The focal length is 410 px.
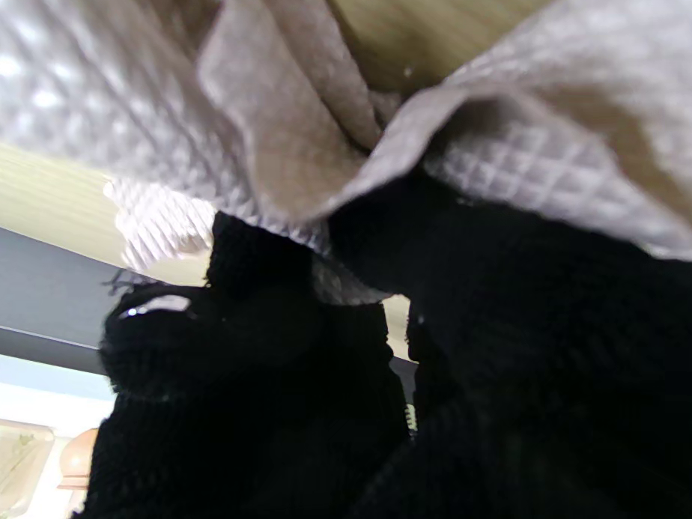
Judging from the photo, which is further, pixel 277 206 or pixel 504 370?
pixel 277 206

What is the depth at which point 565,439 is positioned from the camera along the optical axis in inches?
1.98

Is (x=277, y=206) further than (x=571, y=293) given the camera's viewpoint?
Yes

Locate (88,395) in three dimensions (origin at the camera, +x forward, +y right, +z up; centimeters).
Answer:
(42.3, -27.1, -14.3)

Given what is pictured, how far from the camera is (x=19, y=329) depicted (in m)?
0.403

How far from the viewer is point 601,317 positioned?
53 mm

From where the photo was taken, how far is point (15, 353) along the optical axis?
0.400 meters

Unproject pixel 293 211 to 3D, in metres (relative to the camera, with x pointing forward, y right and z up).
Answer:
(0.078, -0.010, 0.009)

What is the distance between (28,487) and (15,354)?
0.126m

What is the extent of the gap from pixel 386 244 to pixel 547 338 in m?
0.032

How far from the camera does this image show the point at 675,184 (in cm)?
6.6

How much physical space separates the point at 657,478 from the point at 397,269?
4.5 cm

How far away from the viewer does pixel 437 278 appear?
6.6 cm

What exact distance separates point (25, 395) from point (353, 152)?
18.26 inches

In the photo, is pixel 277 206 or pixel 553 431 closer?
pixel 553 431

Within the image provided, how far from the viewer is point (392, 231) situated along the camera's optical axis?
0.251 ft

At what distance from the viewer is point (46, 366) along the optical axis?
40.9cm

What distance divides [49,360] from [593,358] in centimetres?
50.1

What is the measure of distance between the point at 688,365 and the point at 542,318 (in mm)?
16

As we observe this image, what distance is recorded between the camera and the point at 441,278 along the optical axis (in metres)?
0.066

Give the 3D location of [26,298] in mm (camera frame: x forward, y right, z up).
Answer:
(409, -328, -40)
